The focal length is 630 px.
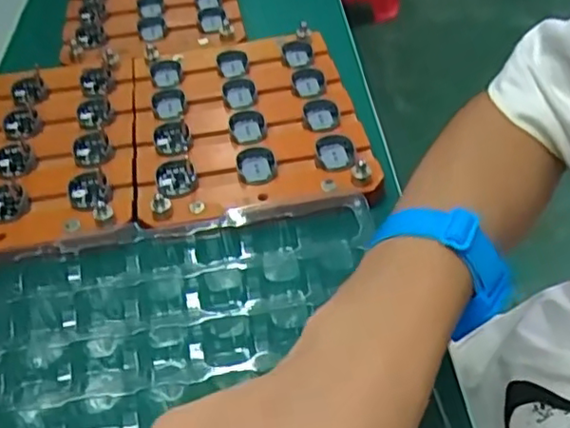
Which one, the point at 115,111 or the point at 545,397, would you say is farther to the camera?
the point at 115,111

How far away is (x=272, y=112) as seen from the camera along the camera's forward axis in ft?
1.42

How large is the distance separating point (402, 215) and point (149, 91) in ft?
0.84

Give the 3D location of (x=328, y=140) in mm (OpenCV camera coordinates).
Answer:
(28, -47, 404)

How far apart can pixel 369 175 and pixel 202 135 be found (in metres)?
0.12

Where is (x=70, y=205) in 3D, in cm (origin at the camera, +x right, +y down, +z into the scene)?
(-12.8, -0.5, 37.6)

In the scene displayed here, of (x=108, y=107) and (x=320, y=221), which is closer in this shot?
(x=320, y=221)

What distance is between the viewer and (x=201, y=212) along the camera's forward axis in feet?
1.21

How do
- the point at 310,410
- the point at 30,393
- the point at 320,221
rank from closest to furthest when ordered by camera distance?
the point at 310,410 < the point at 30,393 < the point at 320,221

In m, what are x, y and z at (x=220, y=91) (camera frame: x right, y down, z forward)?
(-0.045, -0.087, 0.447)

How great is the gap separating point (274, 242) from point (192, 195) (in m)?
0.06

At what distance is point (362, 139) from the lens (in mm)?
409

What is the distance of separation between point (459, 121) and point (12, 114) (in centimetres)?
29.8

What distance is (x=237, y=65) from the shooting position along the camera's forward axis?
47.2cm

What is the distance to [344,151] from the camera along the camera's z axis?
397 mm

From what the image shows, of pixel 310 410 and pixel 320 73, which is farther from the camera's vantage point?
pixel 320 73

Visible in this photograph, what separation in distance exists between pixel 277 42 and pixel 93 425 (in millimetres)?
313

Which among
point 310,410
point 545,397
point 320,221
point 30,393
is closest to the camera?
point 310,410

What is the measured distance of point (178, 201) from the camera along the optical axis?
367mm

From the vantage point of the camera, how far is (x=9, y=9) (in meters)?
0.83

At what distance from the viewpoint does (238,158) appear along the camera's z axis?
394 mm

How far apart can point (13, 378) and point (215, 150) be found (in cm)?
18.1

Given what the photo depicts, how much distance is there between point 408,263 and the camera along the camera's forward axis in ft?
0.84
